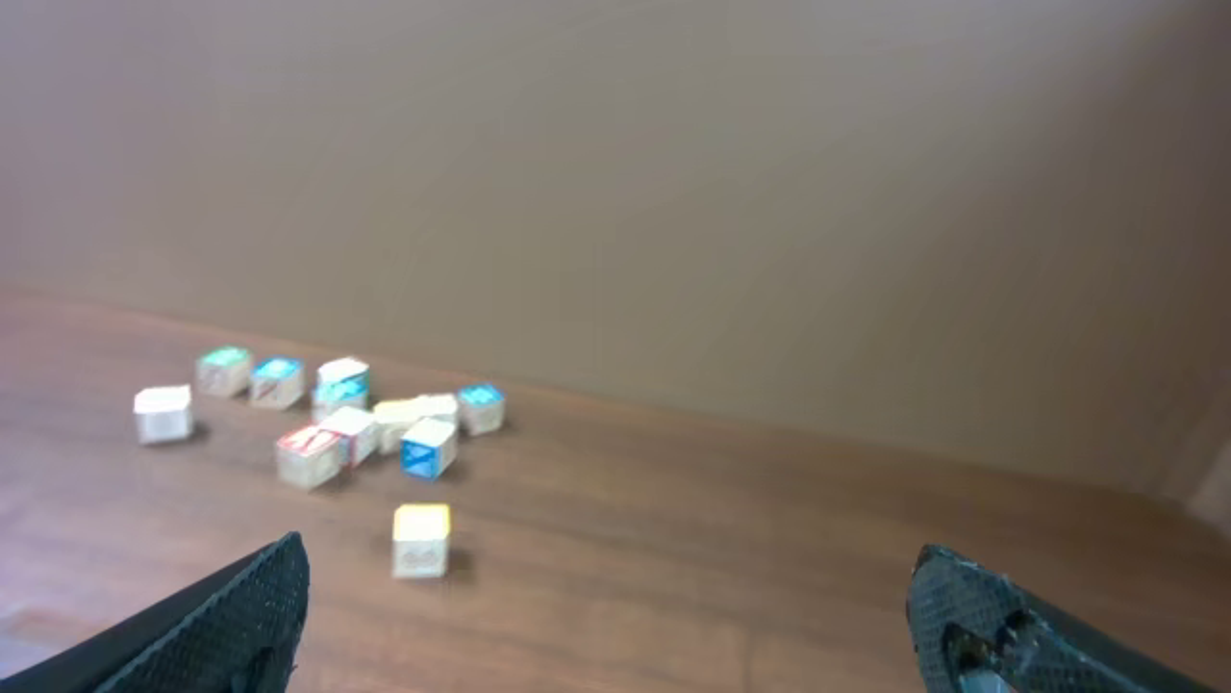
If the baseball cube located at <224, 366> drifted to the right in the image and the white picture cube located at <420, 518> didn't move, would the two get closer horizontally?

yes

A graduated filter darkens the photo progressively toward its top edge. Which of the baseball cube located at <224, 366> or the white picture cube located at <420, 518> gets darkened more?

the baseball cube

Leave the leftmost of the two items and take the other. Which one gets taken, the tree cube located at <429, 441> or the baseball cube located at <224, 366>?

the tree cube

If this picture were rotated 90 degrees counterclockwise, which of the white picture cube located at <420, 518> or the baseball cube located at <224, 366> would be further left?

the baseball cube

